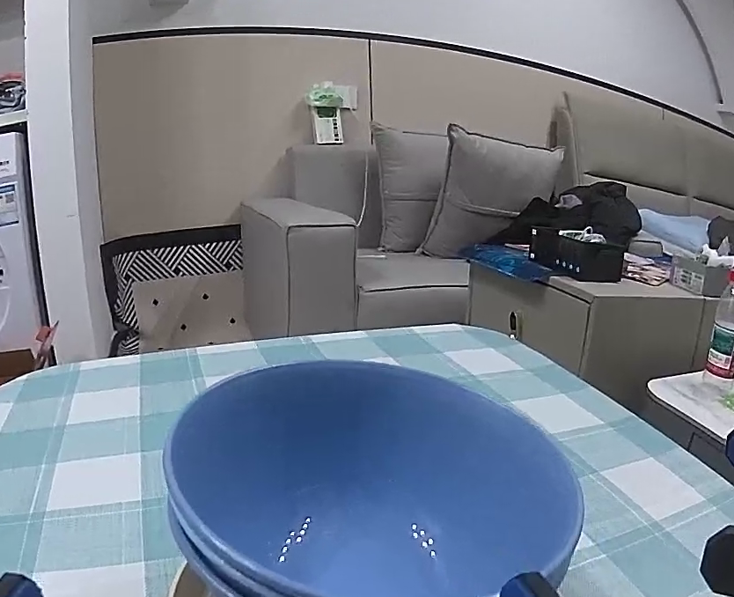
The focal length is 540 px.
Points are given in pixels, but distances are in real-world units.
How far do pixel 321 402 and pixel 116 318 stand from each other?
1859 millimetres

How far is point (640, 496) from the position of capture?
0.393m

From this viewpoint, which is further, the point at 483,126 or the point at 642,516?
the point at 483,126

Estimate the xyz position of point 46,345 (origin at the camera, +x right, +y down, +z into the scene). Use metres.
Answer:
(-0.820, 0.091, 1.216)

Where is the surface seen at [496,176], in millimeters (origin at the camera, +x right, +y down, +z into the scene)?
(430, -410, 1721)

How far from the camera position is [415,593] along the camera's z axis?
212 millimetres

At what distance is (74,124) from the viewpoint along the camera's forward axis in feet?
4.230

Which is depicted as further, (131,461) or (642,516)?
(131,461)

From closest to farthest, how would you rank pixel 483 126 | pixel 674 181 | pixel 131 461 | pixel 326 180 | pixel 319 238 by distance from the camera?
pixel 131 461 → pixel 319 238 → pixel 326 180 → pixel 483 126 → pixel 674 181

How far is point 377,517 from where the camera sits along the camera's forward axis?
0.840ft

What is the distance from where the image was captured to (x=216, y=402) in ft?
0.758

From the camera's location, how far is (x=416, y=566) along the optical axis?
22.9 cm

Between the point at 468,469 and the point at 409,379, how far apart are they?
57mm

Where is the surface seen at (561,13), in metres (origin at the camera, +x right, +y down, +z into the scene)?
(0.998, -1.449, 2.305)

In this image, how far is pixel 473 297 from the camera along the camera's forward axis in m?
1.281

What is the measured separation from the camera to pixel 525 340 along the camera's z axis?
1.092 meters

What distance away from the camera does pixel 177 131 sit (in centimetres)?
185.2

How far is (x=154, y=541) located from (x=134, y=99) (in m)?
1.851

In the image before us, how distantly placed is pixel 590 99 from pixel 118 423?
2.519 m

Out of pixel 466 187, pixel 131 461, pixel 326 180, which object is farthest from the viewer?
pixel 326 180

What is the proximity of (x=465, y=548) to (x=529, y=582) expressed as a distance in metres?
0.141

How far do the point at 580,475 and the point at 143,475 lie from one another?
0.369 metres

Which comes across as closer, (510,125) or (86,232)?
(86,232)
